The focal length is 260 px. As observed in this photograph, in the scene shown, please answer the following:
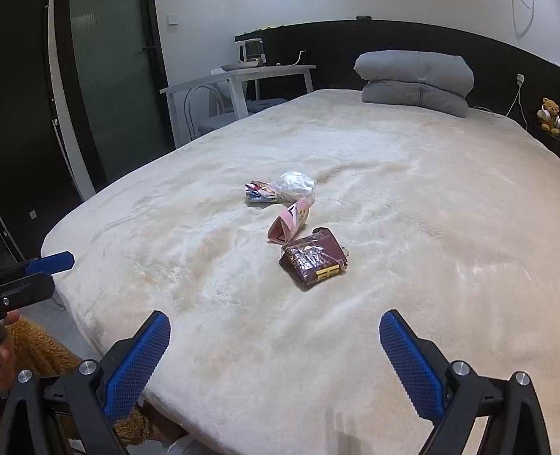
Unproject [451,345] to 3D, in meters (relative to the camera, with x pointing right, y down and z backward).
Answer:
(0.150, 0.099, -0.170)

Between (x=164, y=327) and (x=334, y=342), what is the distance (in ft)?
0.497

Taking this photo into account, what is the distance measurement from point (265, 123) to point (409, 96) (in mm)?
874

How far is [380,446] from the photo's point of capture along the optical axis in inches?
5.10

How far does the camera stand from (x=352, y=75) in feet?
5.400

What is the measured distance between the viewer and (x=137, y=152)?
139.1cm

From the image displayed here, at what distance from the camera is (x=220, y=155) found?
0.613m

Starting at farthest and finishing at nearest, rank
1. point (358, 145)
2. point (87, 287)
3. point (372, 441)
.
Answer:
point (358, 145) > point (87, 287) > point (372, 441)

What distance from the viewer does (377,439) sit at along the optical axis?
134 mm

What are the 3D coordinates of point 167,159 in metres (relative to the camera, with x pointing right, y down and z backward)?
(-0.319, -0.198, -0.671)

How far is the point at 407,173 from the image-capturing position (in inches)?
16.93

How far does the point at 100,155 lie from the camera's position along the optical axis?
117.6 centimetres

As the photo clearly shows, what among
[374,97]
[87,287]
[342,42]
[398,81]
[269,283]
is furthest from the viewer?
[342,42]

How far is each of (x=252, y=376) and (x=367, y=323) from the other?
0.362ft

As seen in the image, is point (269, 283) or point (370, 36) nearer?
point (269, 283)

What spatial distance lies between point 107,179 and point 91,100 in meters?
0.485

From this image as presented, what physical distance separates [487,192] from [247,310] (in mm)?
460

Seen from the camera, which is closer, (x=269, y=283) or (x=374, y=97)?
(x=269, y=283)

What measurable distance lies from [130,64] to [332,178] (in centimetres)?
153.4

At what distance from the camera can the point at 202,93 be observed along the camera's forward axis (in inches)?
65.64

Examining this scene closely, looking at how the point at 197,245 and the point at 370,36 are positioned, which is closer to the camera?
the point at 197,245

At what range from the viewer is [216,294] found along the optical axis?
262 millimetres

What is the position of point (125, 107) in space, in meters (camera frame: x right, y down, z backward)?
(-0.912, -0.735, -1.230)
